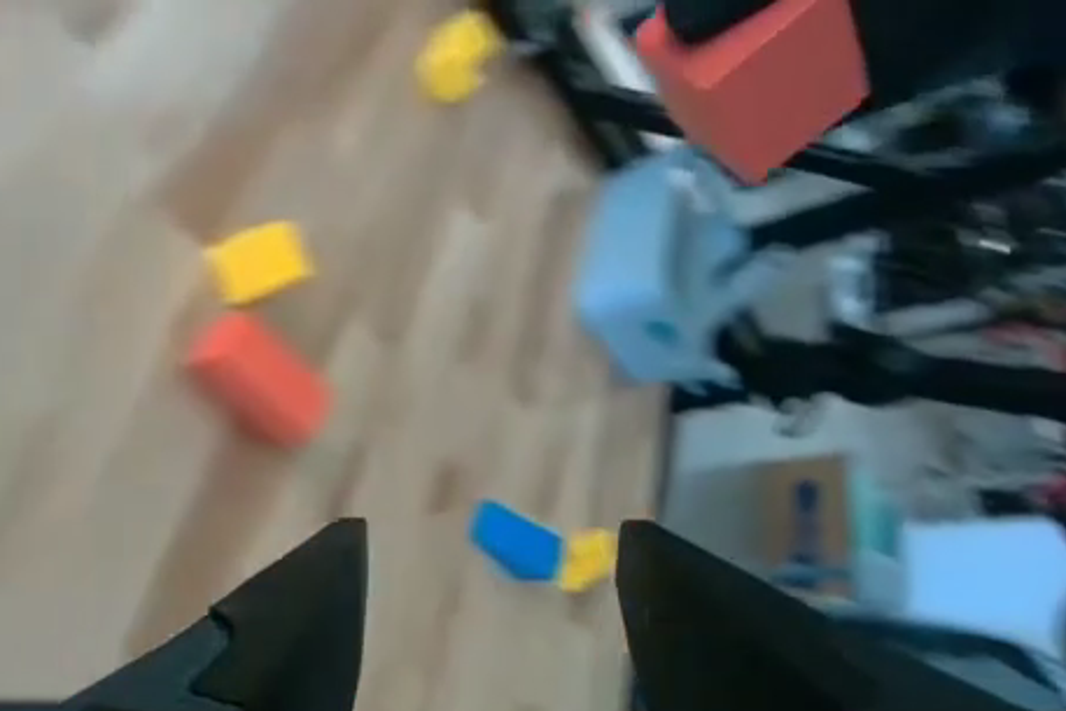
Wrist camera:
Which direction, right or left, would the orange cube located at (241, 362) need to go to end up on the other side of the small blue cube located at (521, 544) as seen by the camera?
a. left b. right
b
To crop the small blue cube located at (521, 544) out of the photo while keeping the orange cube located at (241, 362), which edge should you trim from: bottom or top?
a. top b. bottom
b
If a reach ended at the small blue cube located at (521, 544) instead of the orange cube located at (241, 362), which way must the arm go to fix it, left or right?
a. right b. left
b
Printing this photo line by line beginning at the top, would the small blue cube located at (521, 544) start printing later than the orange cube located at (241, 362)?
a. no b. yes
b
